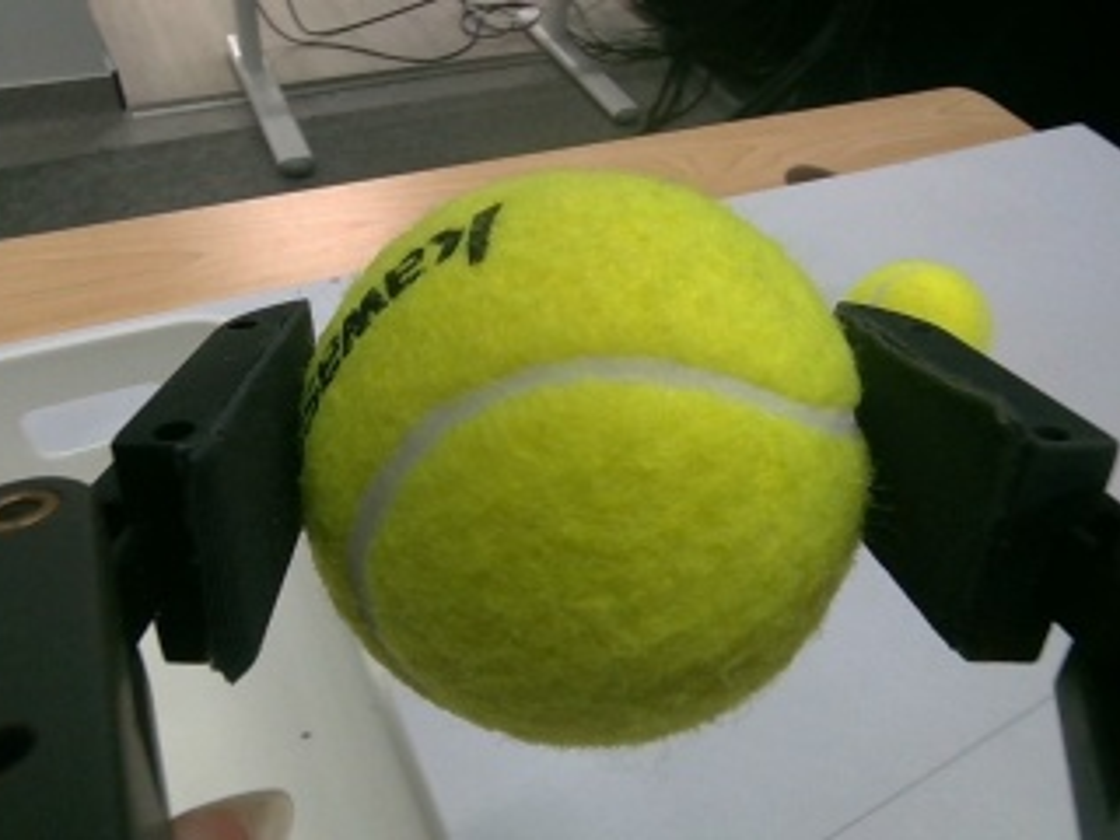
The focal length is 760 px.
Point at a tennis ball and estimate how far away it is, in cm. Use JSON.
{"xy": [586, 477], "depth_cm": 7.3}
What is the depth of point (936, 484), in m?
0.086
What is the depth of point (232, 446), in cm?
7.9
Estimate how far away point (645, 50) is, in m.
2.146
